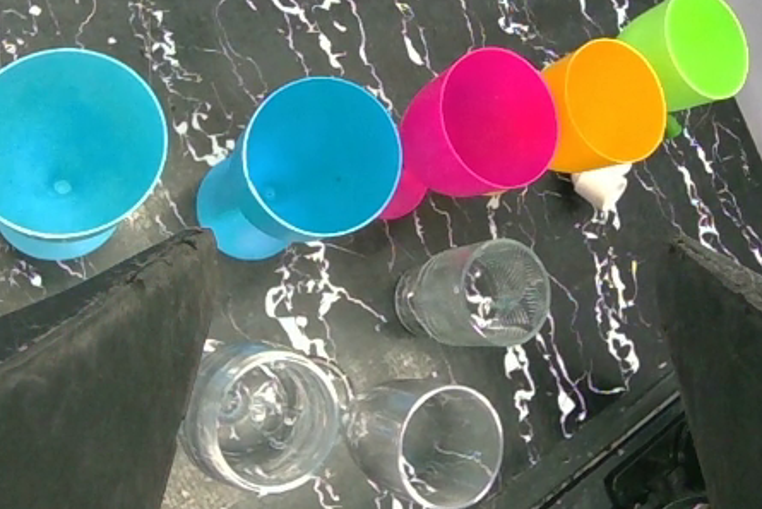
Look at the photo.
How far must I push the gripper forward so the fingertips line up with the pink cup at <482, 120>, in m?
0.253 m

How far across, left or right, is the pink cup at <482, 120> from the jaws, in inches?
Right by 1.0 in

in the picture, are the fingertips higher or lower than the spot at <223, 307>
Higher

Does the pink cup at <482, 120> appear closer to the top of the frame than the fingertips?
Yes

